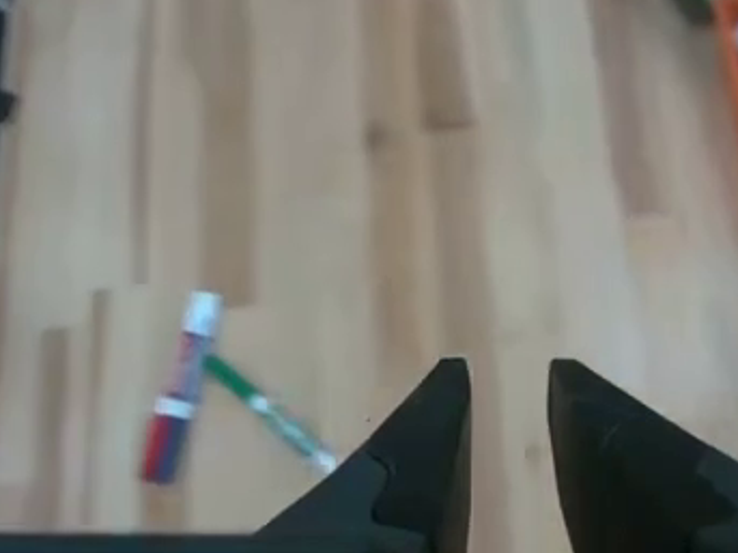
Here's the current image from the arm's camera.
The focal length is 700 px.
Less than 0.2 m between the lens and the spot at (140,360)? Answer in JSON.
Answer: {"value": false}
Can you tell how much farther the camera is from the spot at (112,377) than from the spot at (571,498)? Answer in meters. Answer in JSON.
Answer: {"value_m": 0.445}
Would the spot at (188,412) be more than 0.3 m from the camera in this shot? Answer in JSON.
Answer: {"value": true}
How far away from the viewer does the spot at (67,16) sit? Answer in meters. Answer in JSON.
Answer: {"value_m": 0.628}
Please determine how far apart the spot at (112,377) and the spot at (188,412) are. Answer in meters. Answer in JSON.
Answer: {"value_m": 0.069}
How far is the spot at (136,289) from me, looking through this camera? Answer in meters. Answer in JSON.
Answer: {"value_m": 0.548}
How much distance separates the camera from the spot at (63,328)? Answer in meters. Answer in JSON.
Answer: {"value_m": 0.557}
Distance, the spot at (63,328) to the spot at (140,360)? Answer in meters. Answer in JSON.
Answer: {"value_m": 0.072}
